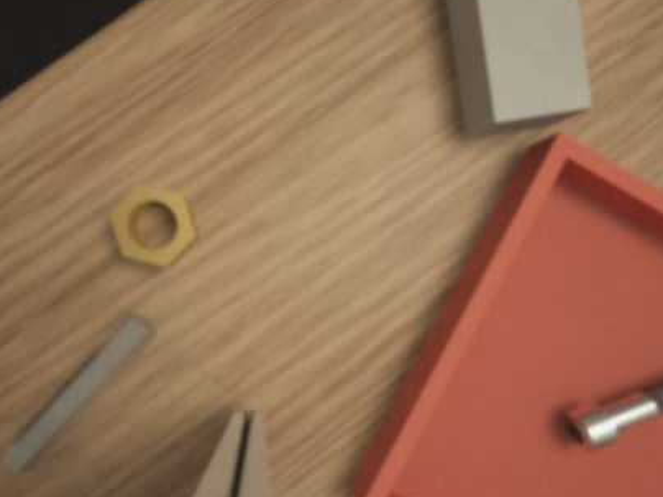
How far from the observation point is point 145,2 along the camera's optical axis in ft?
0.446

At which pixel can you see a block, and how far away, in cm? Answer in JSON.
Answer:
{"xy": [514, 13], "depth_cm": 13.1}

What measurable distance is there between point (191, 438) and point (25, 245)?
7.1 cm

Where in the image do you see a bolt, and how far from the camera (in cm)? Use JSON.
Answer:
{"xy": [635, 409], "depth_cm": 13.7}

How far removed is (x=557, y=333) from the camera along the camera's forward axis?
0.477 ft

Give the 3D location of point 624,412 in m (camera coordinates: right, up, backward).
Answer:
(0.082, -0.047, -0.137)

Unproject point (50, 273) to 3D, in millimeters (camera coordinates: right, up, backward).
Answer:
(-78, -7, -129)

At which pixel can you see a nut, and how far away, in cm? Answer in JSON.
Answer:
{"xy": [133, 214], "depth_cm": 12.6}

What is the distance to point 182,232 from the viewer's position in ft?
0.408

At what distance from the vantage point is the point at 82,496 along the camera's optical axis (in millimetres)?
127

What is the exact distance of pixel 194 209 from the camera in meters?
0.135

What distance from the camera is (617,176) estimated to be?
0.136 m

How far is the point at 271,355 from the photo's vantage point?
5.37 inches

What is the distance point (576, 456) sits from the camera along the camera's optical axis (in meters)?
0.145
